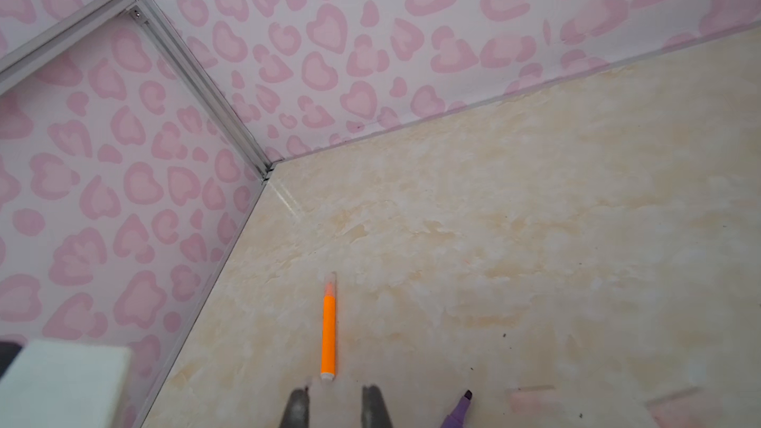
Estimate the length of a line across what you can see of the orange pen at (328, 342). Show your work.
Real size ≈ 13.3 cm
Opposite edges: (328, 275), (328, 380)
Apparent size = 380 − 275 = 105 px
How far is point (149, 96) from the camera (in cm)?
65.4
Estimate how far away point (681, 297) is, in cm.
28.3
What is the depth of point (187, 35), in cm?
67.8
